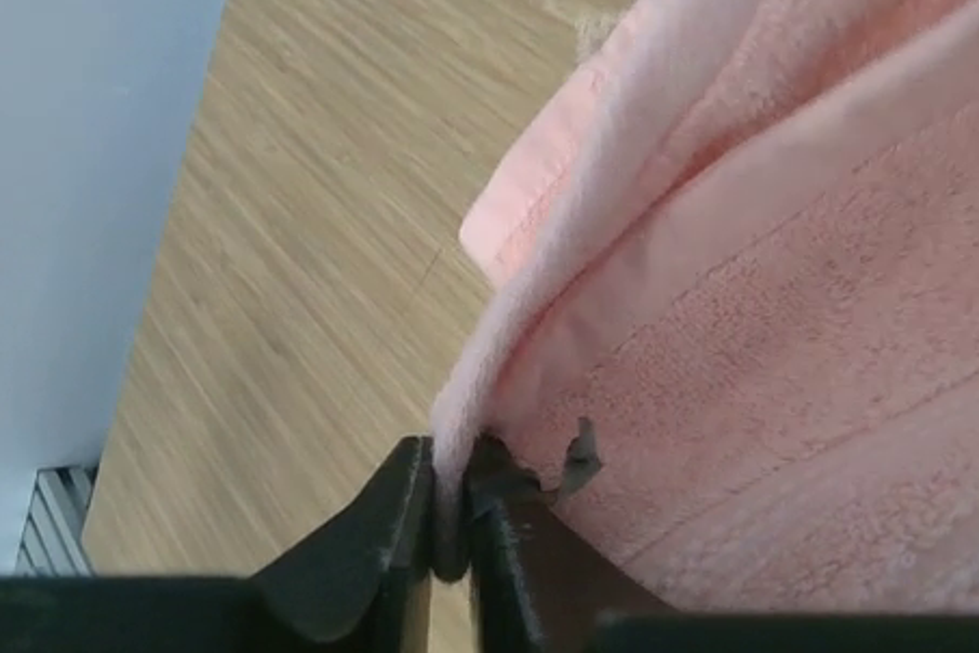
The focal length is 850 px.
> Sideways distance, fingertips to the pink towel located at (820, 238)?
6.9 cm to the right
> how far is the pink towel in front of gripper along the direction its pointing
3.8 cm
